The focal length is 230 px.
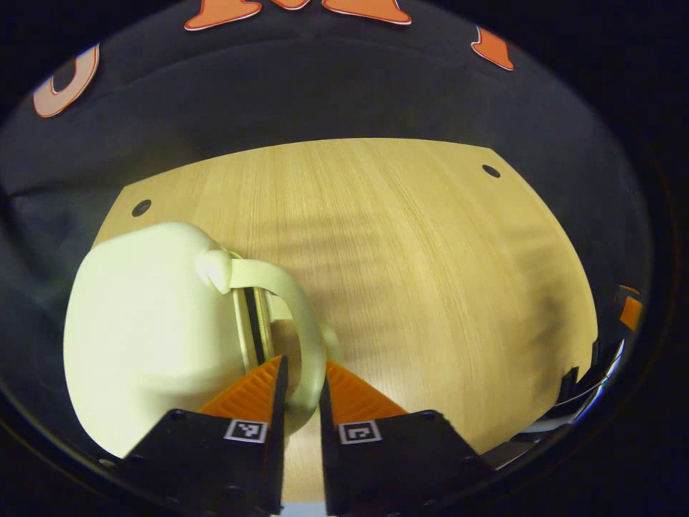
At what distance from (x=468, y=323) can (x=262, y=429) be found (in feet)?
1.013

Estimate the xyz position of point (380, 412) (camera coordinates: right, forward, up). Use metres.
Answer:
(0.019, 0.074, -0.071)

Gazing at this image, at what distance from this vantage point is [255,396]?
8.2 centimetres

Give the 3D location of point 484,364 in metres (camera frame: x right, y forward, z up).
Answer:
(0.210, 0.250, -0.164)

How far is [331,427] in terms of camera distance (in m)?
0.064

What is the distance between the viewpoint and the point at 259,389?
88 mm

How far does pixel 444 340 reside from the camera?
267 millimetres

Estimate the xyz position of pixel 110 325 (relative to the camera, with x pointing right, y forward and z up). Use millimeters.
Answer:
(-171, 96, -58)

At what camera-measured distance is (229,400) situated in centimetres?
7.2

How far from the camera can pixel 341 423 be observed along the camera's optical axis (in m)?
0.066

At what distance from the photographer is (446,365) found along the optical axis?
250 millimetres

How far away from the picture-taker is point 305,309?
0.131 m

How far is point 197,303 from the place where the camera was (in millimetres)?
127
